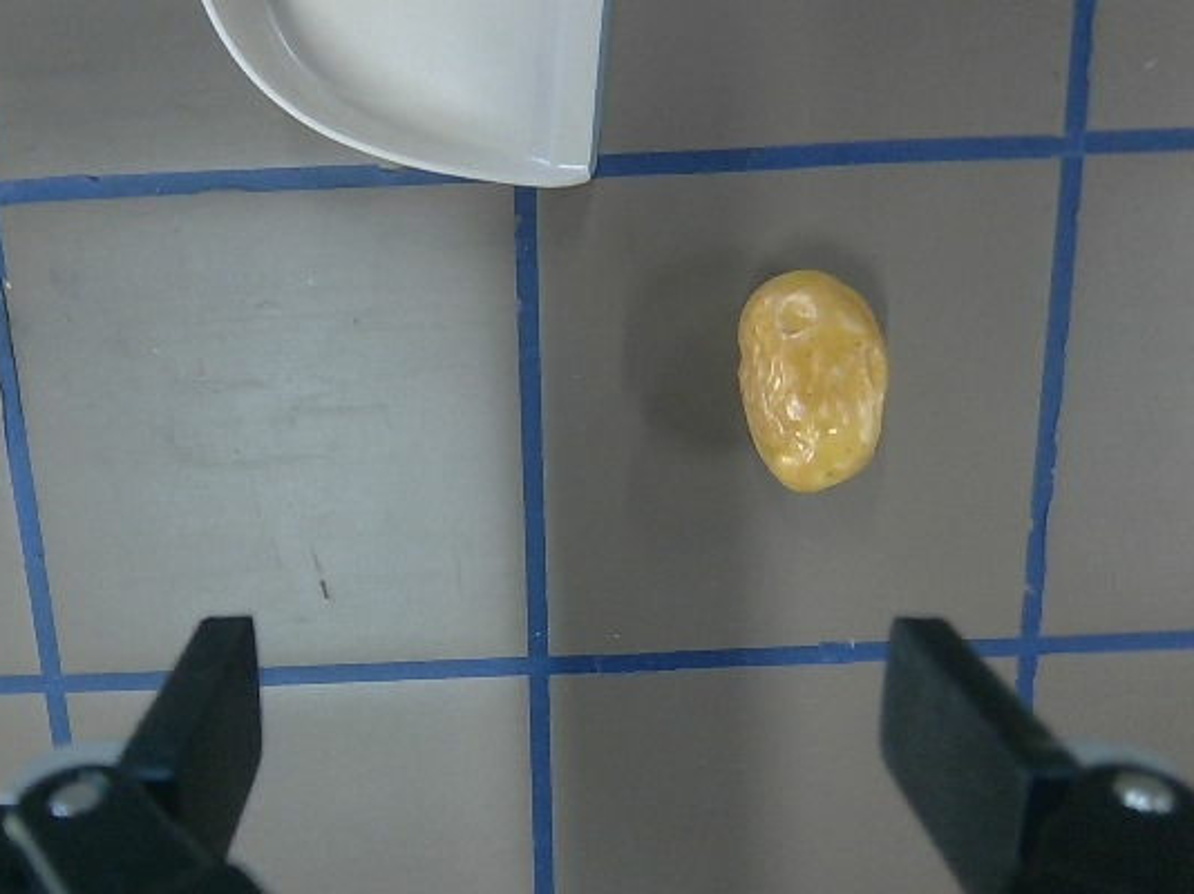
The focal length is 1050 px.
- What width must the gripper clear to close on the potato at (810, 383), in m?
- 0.061 m
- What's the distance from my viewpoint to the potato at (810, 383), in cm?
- 43.2 cm
